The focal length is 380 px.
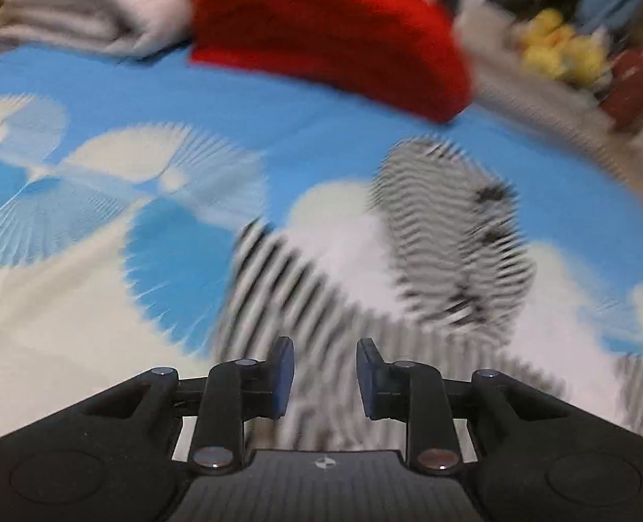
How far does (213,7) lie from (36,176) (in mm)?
440

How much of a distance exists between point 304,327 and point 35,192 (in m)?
0.327

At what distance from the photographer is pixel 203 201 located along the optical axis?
15.30 inches

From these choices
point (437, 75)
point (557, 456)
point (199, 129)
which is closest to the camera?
point (557, 456)

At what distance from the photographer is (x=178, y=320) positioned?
0.290 m

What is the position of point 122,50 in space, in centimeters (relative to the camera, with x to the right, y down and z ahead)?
(-37.8, -39.4, 57.0)

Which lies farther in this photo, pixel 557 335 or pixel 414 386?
pixel 557 335

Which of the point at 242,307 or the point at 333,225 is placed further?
the point at 333,225

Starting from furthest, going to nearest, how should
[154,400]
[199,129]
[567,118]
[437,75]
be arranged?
[567,118] > [437,75] > [199,129] > [154,400]

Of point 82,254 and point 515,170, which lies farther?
point 515,170

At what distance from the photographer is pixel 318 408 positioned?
0.855 ft

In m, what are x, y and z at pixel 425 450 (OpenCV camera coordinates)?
(0.019, 0.035, 0.062)

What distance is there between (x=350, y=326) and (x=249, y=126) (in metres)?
0.344

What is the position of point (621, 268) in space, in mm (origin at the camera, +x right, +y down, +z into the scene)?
(578, 17, 572)

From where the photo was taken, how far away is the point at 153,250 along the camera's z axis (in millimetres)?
328

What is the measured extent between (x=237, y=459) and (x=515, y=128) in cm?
106.9

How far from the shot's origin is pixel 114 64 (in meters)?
0.575

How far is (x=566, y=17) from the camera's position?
134.6 centimetres

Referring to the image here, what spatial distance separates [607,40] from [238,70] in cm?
175.3

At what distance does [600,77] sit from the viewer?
1.064 m

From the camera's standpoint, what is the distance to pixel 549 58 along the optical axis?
3.313 ft

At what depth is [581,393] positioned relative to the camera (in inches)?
13.23

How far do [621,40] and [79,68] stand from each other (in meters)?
2.168
